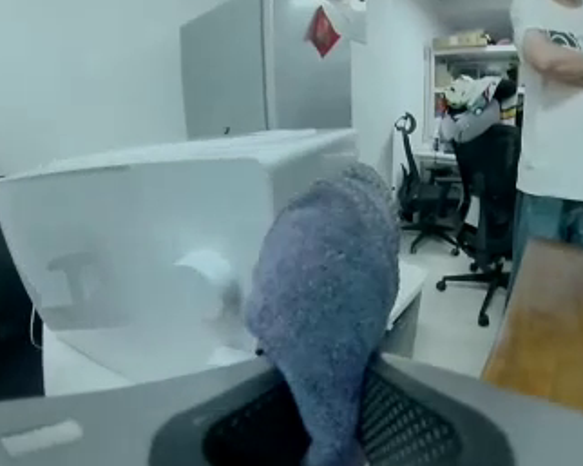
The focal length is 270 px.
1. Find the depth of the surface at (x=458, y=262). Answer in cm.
185.2
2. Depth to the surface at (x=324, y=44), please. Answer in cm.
87.6
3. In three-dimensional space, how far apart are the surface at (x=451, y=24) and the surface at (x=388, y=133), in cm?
239.9
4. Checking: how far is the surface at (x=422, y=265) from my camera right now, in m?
1.885
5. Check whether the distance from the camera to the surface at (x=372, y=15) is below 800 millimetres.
no
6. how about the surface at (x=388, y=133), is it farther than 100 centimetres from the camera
yes
